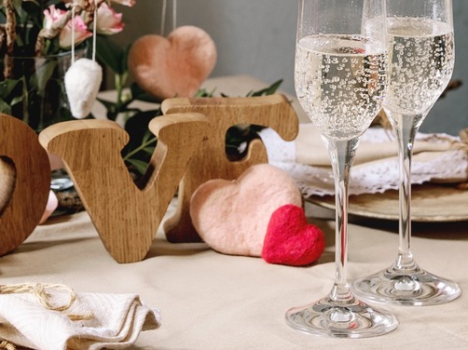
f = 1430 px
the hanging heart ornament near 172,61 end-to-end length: 8 centimetres
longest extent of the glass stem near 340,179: 11 centimetres
